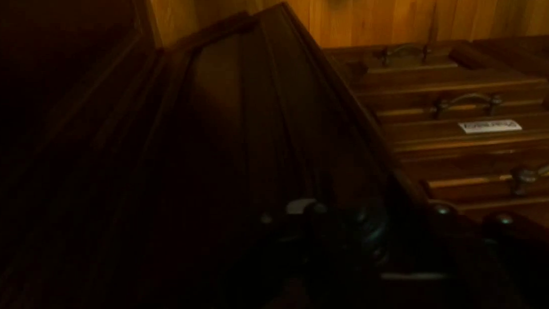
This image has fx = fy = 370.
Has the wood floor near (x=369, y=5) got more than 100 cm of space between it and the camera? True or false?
False.

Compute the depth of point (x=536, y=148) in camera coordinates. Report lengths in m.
0.396 m.

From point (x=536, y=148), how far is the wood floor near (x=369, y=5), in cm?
55.2 cm.

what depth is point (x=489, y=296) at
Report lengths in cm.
7.7 cm.

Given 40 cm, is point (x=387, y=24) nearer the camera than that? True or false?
False.

